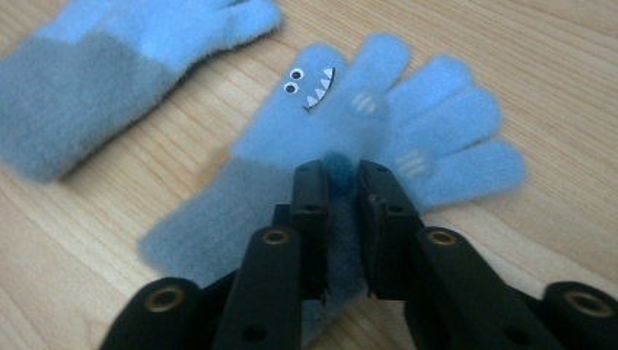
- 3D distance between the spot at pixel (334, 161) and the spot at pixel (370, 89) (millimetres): 32
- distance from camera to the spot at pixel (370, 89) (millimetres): 112
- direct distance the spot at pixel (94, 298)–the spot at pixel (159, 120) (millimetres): 67
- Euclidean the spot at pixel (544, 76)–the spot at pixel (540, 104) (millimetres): 15
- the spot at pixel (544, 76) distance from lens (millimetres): 132
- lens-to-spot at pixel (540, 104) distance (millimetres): 127
